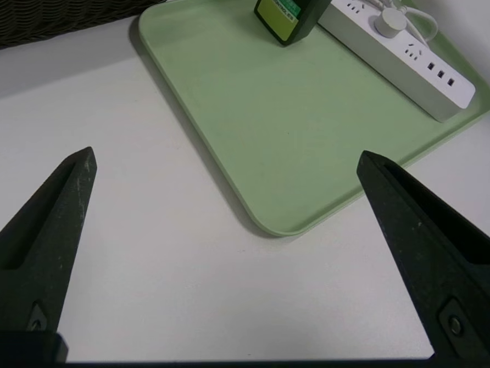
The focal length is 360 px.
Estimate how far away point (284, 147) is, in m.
0.343
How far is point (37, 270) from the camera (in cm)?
7.7
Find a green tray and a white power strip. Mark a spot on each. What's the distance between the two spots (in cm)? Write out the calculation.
Green tray: pixel (292, 105), depth ≈ 36.7 cm
White power strip: pixel (400, 58), depth ≈ 38.9 cm
Offset across the image ≈ 13.8 cm
Depth offset = 38.9 - 36.7 = 2.2 cm
Straight-line distance = √(offset across the image² + depth offset²) = √(13.8² + 2.2²) = 14.0 cm
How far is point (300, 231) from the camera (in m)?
0.301
